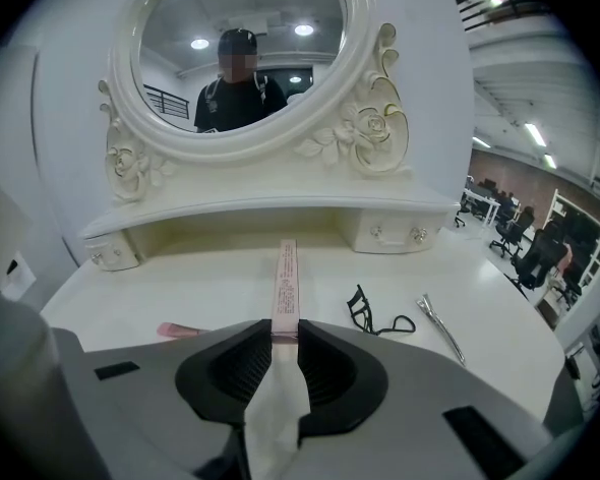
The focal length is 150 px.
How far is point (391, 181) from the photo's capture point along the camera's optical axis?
0.923 ft

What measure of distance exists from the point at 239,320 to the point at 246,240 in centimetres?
16.1

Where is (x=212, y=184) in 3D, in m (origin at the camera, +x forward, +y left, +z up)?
(0.258, 0.167, 0.108)

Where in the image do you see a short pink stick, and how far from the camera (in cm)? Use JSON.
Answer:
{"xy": [177, 331], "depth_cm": 11.2}

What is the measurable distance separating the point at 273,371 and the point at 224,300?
9.6 centimetres

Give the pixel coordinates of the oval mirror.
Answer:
(239, 43)

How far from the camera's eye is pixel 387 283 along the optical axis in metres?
0.177

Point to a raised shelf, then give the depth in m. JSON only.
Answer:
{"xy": [271, 200], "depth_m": 0.176}

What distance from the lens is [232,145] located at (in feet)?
0.727

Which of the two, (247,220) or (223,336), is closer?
(223,336)

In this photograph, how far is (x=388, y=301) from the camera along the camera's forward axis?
0.153m

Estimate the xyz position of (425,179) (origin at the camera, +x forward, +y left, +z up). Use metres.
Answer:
(0.287, -0.286, 0.138)

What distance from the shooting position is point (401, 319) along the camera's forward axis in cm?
13.2

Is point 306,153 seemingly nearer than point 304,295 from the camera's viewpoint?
No

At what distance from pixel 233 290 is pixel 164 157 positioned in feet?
0.962

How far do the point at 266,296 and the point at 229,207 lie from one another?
4.55 inches

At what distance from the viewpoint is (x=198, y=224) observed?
0.288m

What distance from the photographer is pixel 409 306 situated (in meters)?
0.144

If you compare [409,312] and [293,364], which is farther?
[409,312]

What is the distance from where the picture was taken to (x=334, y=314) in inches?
5.65
